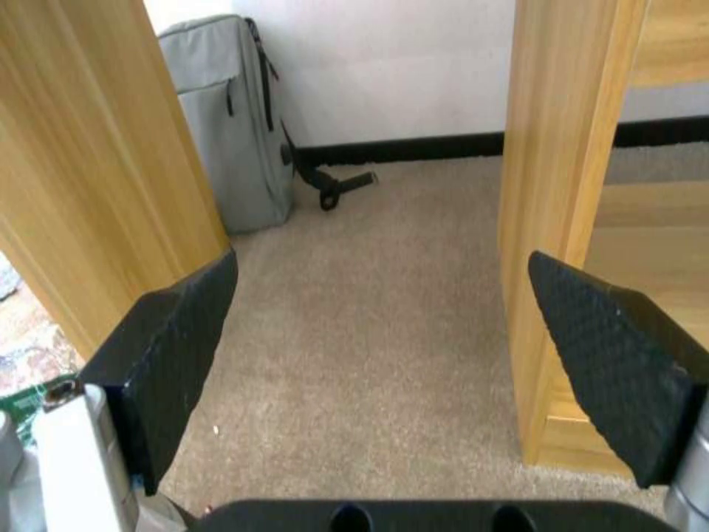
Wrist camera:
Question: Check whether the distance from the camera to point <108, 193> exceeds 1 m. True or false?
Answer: False.

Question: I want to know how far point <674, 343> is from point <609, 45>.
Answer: roughly 0.220 m

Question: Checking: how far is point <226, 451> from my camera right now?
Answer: Somewhere near 0.580 m.

